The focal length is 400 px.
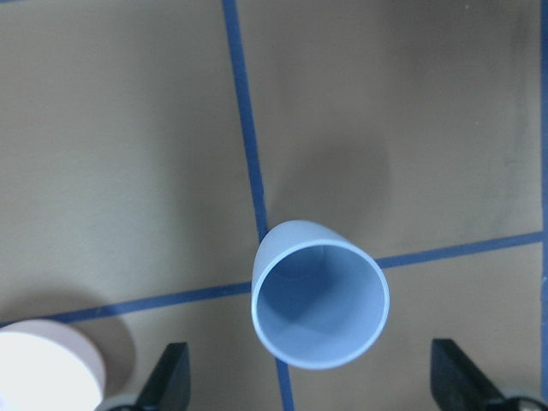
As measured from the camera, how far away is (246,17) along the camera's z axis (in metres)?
0.29

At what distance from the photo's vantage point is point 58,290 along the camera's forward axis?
0.32 m

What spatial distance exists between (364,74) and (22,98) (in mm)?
253

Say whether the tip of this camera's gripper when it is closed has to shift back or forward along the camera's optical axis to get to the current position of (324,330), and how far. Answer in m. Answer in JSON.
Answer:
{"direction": "forward", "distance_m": 0.096}

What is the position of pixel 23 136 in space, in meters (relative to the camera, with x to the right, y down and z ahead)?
(-0.185, -0.052, 0.291)

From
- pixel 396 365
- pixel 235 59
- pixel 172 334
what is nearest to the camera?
pixel 235 59

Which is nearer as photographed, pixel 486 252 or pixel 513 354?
pixel 486 252

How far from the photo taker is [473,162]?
32.8 centimetres

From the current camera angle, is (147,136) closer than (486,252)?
Yes

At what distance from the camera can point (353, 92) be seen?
307 millimetres

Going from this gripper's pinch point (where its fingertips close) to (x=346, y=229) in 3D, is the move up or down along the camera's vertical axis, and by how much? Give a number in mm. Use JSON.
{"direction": "up", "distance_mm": 39}

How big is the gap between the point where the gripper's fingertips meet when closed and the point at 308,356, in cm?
8.0

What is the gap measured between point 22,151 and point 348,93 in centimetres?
24.9

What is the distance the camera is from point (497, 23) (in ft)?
1.01

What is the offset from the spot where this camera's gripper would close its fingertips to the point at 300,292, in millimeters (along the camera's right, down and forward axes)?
(7, 8, 146)

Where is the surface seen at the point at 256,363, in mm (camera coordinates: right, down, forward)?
(-17, 136, 344)

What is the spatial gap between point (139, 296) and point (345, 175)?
0.635ft

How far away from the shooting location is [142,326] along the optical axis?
328mm

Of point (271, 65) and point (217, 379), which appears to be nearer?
point (271, 65)

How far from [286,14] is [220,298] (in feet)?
0.74

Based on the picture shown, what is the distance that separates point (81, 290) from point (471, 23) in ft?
1.22

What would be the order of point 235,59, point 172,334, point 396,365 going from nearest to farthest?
point 235,59 < point 172,334 < point 396,365

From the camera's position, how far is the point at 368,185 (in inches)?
12.73

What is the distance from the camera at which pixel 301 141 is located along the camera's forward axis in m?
0.31

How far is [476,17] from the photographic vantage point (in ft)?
1.00

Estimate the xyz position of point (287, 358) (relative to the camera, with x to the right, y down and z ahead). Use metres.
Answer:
(0.006, 0.086, 0.226)

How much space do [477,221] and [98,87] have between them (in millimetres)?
321
